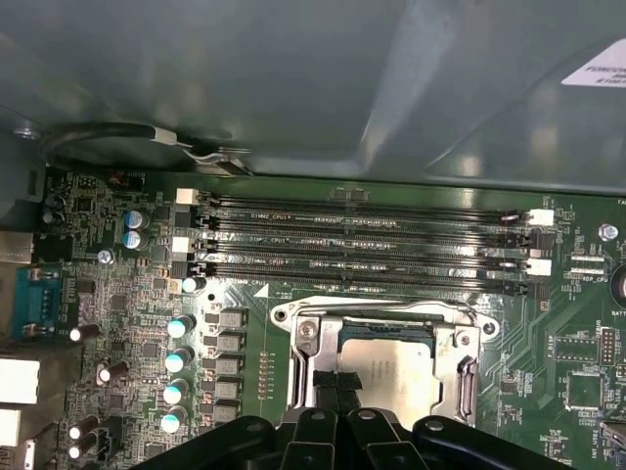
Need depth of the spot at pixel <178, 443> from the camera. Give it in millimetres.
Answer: 177 mm.
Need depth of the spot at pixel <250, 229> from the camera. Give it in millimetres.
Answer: 177 mm.
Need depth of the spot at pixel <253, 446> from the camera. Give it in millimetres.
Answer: 99 mm.
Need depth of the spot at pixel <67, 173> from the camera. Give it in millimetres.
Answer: 182 mm.
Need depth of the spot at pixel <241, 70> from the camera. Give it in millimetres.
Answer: 86 mm.
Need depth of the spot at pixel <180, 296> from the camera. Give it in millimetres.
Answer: 179 mm.
